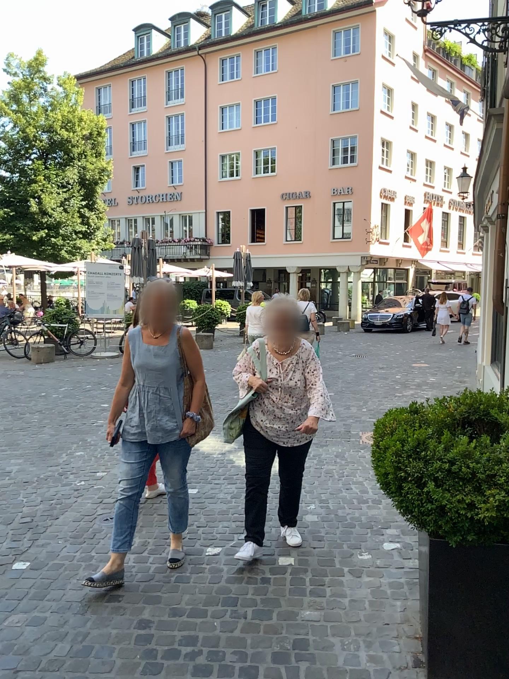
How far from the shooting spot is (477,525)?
6.96 ft

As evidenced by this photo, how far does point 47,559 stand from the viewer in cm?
336

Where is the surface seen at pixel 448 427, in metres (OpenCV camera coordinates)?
(0.77, 0.36, 2.25)

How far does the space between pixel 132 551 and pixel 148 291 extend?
5.19 feet

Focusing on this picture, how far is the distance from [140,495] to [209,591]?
0.67 metres

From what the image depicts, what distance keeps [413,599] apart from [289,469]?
97cm

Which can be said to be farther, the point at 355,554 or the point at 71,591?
the point at 355,554

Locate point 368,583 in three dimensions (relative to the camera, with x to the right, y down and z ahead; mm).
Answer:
(599, 1305, 2998)

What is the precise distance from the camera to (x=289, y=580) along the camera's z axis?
120 inches

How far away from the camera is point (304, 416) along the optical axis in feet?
11.0

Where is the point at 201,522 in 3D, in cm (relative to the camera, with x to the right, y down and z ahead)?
(-37, 125, 383)

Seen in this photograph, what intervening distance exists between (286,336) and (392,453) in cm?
119

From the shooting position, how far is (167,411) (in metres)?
3.11

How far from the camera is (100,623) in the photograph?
8.82ft

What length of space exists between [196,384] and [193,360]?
14 centimetres

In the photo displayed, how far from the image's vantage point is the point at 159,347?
3098mm

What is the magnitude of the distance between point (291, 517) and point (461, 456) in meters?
1.64

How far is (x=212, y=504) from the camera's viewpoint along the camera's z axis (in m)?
4.18

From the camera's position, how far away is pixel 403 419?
7.84 feet
